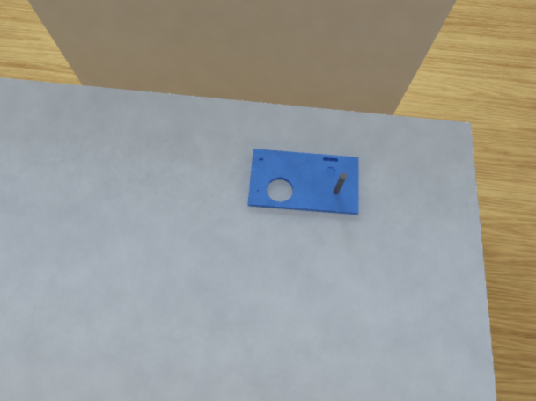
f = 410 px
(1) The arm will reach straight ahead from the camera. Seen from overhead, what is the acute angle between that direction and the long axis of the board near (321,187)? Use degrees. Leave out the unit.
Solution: 89
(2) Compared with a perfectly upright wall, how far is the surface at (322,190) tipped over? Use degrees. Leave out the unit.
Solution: 90
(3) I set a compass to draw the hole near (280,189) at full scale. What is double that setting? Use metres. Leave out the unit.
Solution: 0.047
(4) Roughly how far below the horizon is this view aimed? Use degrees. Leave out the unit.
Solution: 68
